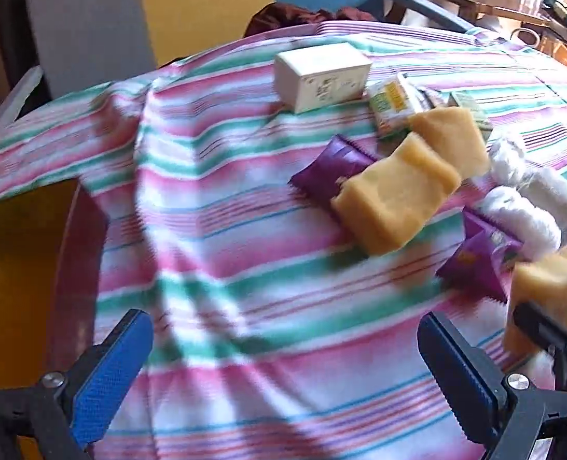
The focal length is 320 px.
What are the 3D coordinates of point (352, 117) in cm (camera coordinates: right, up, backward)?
(7.5, 12.3, -32.7)

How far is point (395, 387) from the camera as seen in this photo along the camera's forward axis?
16.7 cm

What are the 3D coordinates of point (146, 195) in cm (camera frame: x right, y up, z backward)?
(-11.5, 2.8, -24.7)

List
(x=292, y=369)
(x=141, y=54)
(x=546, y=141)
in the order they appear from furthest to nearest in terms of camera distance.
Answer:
(x=141, y=54)
(x=546, y=141)
(x=292, y=369)

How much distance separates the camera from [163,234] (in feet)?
0.747

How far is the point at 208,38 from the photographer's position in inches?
31.09

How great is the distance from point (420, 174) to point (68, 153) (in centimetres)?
39.6

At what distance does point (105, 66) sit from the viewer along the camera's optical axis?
29.73 inches

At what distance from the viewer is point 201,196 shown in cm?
27.5

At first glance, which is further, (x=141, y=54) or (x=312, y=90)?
(x=141, y=54)

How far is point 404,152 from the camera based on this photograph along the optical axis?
0.208 m

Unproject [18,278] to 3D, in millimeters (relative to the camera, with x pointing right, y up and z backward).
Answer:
(-261, -51, -231)

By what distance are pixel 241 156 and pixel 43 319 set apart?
0.236m

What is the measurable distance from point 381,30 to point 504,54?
0.288m

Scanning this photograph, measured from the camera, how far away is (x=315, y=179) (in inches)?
9.67

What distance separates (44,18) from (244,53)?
0.791 metres

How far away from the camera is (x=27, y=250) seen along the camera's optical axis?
0.250 m

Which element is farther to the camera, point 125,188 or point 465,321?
point 125,188

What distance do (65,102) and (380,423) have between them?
22.20 inches

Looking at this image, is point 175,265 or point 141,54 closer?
point 175,265

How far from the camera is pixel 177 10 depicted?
2.320ft

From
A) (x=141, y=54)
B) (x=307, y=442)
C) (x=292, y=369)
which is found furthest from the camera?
(x=141, y=54)

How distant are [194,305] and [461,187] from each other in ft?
0.818
